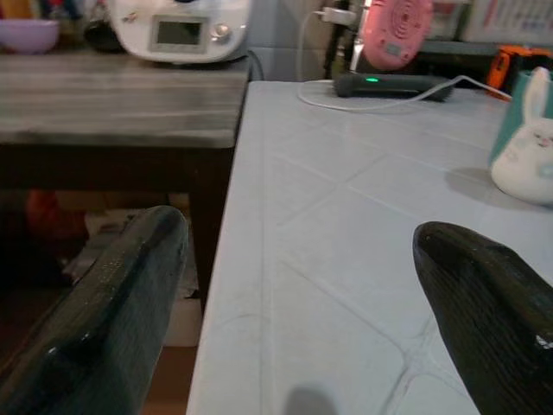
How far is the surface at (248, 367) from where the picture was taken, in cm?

~14.9 cm

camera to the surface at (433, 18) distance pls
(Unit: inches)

~26.3 in

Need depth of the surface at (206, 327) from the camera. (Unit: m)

~0.170 m

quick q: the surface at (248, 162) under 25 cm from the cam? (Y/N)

N

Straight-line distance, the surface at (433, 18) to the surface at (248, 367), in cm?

~74.3 cm

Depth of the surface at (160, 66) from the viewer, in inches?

~29.5 in

